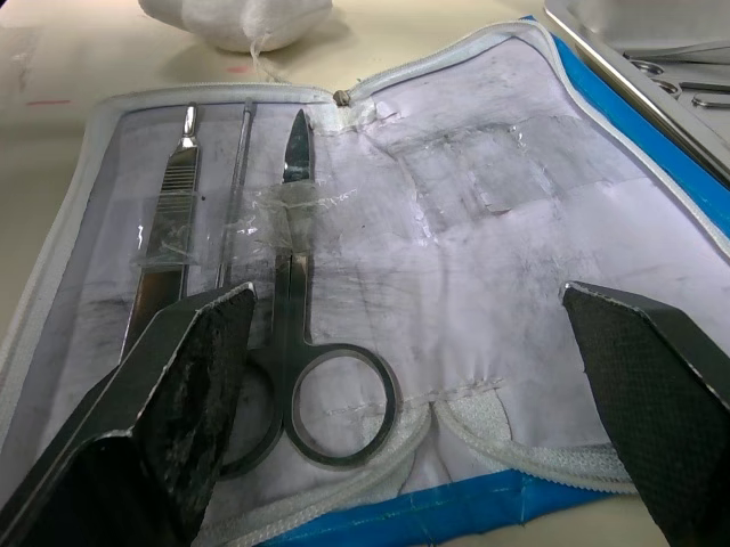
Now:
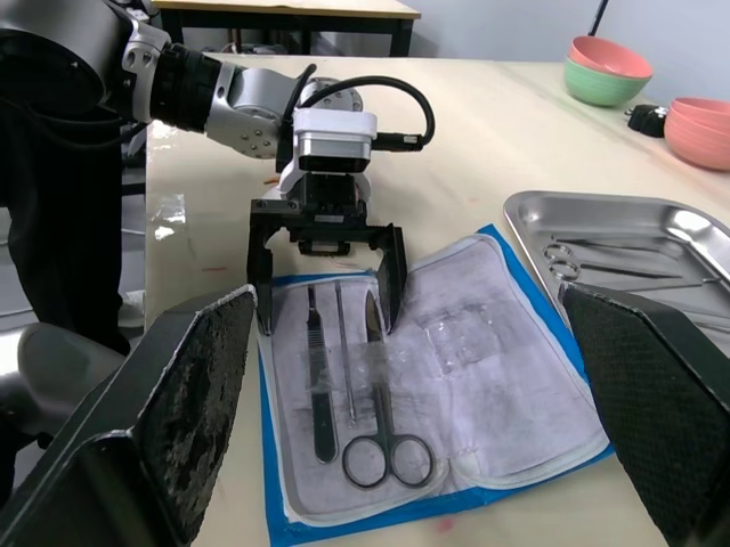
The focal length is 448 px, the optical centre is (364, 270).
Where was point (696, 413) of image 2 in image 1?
on the gripper
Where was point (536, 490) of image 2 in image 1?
hidden
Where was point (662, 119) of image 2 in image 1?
out of view
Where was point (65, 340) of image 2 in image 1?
out of view
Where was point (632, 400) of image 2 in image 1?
on the gripper
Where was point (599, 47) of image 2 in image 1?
out of view
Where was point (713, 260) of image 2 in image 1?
out of view
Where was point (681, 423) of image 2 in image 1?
on the gripper
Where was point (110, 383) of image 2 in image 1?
on the gripper
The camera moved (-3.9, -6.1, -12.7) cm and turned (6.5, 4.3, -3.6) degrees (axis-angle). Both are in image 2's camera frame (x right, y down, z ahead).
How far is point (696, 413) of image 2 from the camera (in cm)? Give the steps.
Same point in image 1: it moves with the camera, so can't triangulate
Depth ≈ 6.2 cm
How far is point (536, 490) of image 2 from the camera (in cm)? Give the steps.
Same point in image 1: hidden, so can't triangulate
Depth ≈ 24.5 cm
